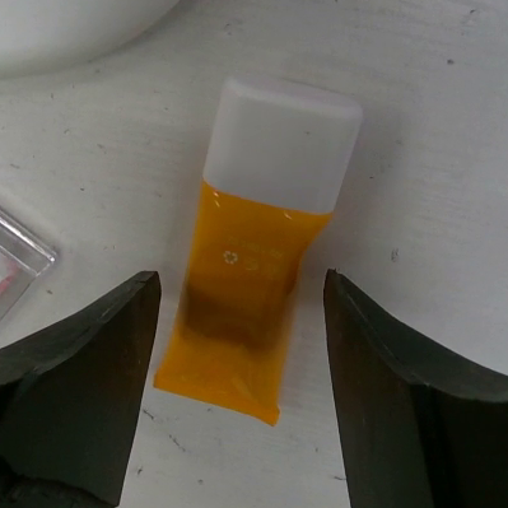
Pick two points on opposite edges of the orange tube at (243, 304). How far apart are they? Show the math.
Physical span: about 3.2 cm
Opposite edges: (184, 289), (291, 317)
Span in pixels = sqrt((291 - 184)^2 + (317 - 289)^2) = 111 px
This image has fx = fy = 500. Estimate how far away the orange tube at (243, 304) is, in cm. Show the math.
Depth = focal length * physical span / span in pixels = 500 * 3.2 / 111 = 14.4 cm
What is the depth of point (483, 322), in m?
0.159
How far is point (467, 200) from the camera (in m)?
0.141
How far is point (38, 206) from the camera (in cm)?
15.6
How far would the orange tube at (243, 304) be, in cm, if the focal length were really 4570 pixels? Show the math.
Depth = focal length * physical span / span in pixels = 4570 * 3.2 / 111 = 131.7 cm
